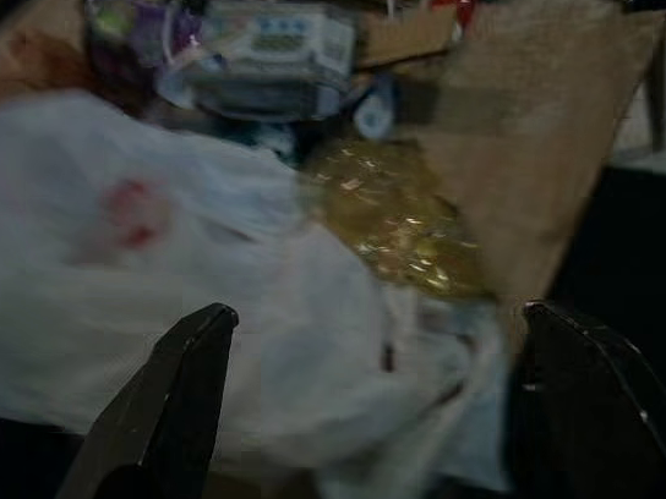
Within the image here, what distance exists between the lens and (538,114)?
277 mm

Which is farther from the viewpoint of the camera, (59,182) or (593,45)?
(593,45)

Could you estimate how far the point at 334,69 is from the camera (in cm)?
29.0

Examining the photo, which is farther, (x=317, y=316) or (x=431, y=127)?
(x=431, y=127)

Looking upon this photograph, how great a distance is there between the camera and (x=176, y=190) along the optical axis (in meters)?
0.233

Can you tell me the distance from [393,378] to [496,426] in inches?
1.66

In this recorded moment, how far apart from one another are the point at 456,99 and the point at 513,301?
142 mm

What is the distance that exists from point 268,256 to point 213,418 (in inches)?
5.55

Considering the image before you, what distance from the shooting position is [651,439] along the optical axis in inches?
2.66

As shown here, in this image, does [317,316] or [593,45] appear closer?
[317,316]

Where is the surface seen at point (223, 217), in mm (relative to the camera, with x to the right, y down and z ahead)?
(-52, -16, 239)

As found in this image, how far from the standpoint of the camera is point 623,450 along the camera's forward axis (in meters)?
0.073

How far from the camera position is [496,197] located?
0.255 meters

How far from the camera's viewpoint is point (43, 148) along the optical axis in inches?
7.76

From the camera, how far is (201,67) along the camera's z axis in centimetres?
29.8

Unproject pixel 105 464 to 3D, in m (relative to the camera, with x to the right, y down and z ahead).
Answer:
(-0.031, 0.029, 0.069)

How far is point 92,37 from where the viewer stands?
13.81 inches

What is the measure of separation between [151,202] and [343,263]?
0.300 feet

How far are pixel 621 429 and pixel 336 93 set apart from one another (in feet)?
0.815

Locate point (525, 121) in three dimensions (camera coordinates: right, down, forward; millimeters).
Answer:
(108, -72, 276)

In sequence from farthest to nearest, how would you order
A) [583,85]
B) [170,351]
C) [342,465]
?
1. [583,85]
2. [342,465]
3. [170,351]

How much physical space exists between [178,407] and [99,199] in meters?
0.161

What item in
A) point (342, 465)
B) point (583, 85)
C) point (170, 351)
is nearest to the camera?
point (170, 351)
